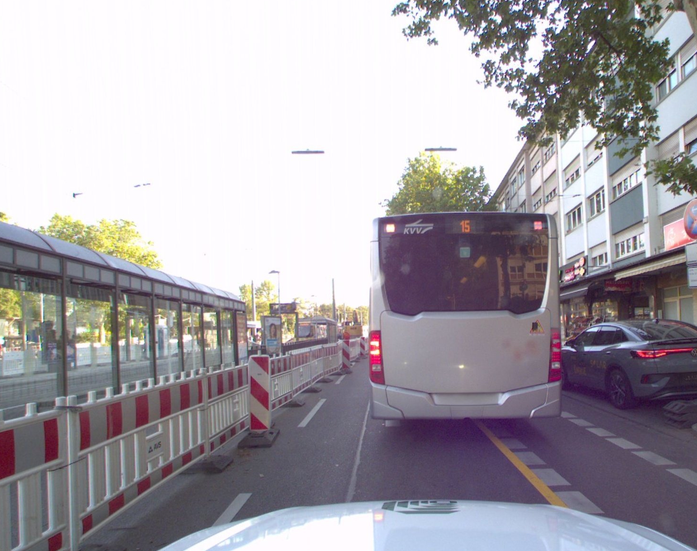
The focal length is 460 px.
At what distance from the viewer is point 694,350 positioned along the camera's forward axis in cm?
668

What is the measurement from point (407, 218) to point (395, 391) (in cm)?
222

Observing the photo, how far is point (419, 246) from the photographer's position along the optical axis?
19.2 ft

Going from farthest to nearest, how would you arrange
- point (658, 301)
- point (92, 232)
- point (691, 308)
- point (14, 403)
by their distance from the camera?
point (92, 232)
point (658, 301)
point (691, 308)
point (14, 403)

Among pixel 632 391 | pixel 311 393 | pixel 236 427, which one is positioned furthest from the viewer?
pixel 311 393

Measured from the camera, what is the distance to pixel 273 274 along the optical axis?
2449 centimetres

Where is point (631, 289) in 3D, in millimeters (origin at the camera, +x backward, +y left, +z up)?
(-18174, -12099, -527)

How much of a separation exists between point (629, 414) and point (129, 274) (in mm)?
9269

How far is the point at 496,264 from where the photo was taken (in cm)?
576

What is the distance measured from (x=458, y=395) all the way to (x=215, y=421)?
117 inches

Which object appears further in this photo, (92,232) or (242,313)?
(92,232)

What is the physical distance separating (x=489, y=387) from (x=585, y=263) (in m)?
17.4

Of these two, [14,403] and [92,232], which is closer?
[14,403]

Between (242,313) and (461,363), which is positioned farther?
(242,313)

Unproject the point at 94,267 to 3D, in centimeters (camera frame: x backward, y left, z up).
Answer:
(-824, 404, 7)

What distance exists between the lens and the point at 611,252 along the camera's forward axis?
20.7 metres

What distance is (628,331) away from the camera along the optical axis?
767cm

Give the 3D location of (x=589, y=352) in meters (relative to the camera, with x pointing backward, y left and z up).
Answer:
(-8.79, -4.99, -1.54)

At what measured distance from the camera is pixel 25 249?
6.73m

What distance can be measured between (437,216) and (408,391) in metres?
2.25

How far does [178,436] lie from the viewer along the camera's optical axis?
4.68m

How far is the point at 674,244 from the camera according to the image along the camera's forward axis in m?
12.9

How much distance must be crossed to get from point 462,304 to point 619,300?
60.8ft
